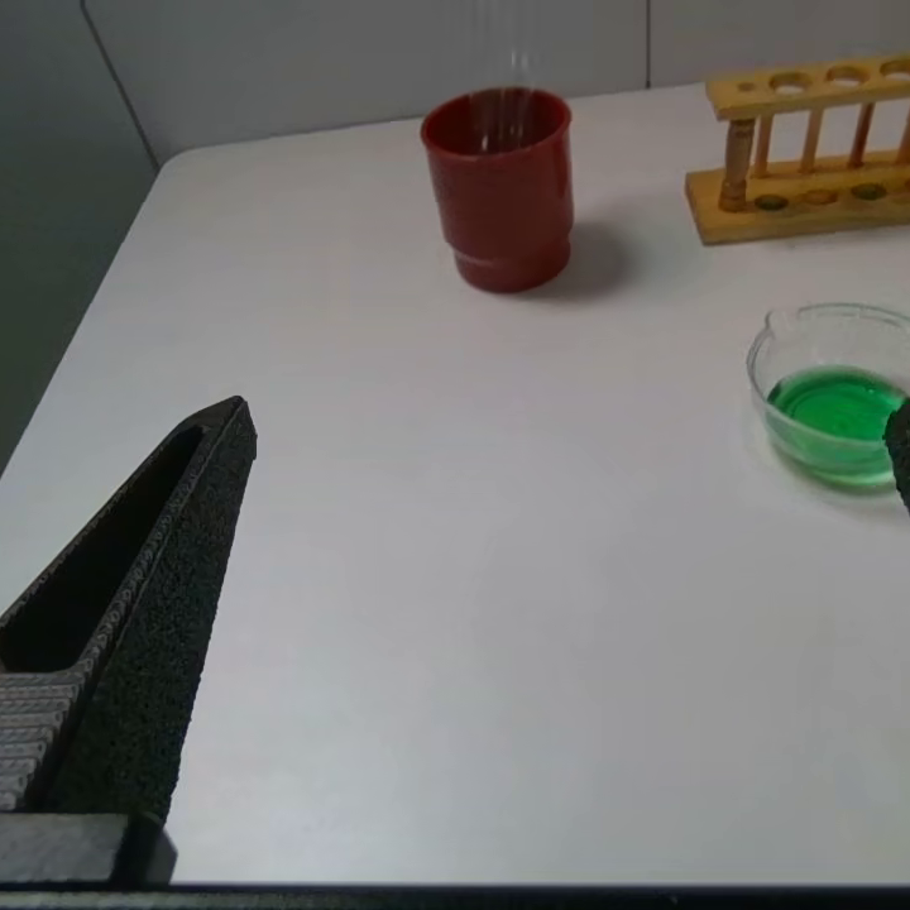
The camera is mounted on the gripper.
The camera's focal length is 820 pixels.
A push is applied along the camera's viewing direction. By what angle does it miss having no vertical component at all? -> 47°
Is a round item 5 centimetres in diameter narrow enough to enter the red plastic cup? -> yep
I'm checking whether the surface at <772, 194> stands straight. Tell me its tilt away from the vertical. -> 86°
